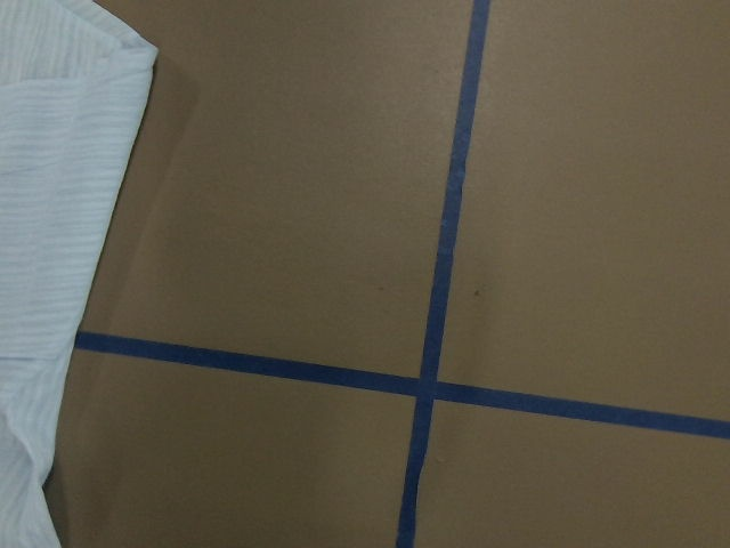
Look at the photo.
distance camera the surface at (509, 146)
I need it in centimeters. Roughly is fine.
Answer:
31
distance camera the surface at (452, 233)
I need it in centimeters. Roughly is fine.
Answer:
30
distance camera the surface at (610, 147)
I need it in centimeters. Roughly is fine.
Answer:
31
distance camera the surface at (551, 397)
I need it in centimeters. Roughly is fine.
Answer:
30
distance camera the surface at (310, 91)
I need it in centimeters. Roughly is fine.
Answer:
31
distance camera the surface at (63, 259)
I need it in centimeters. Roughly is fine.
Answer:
28
